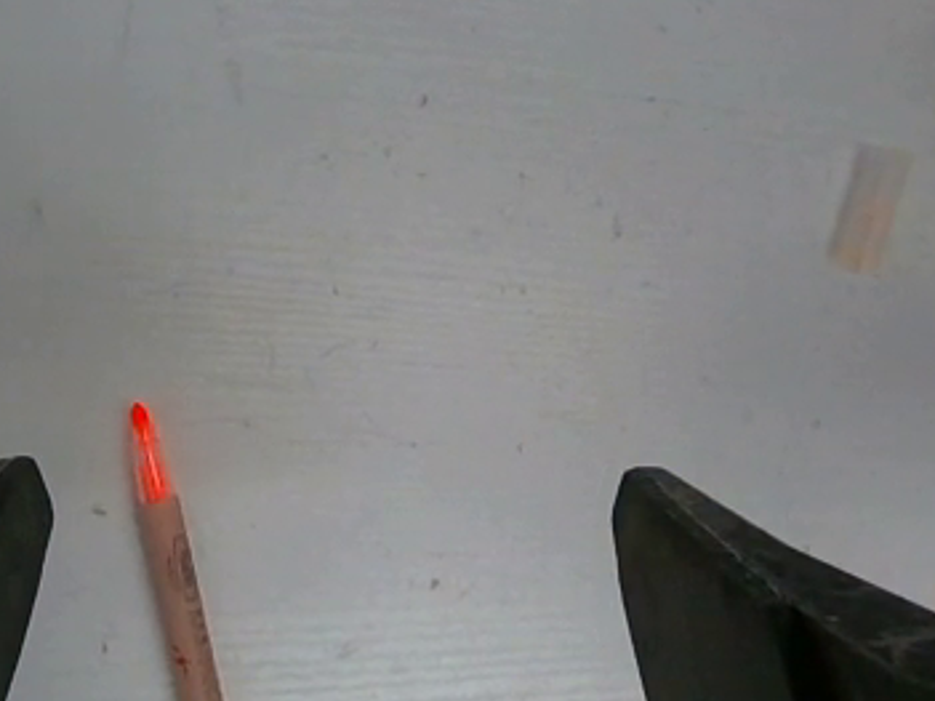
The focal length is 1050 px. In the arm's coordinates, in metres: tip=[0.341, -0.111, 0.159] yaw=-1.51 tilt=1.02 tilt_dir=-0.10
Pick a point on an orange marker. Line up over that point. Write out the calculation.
Orange marker: at (161, 507)
Spot straight below the gripper: (215, 486)
Error right in the picture ~ -0.015 m
Error up in the picture ~ -0.006 m
Picture right, in the arm's axes = (cos(yaw), sin(yaw)) = (cos(-1.51), sin(-1.51)) = (0.061, -0.998)
Picture up, in the arm's axes = (-sin(yaw), cos(yaw)) = (0.998, 0.061)
Move = error right * picture right + error up * picture up = -0.015 * (0.061, -0.998) + (-0.006) * (0.998, 0.061) = (-0.007, 0.015) m
Goal = tip + move = (0.341, -0.111) + (-0.007, 0.015) = (0.334, -0.096) m
Length of the move = sqrt((-0.007)**2 + 0.015**2) = 0.017 m
Lined up already (within 0.02 m)? 0.017 < 0.02, so yes
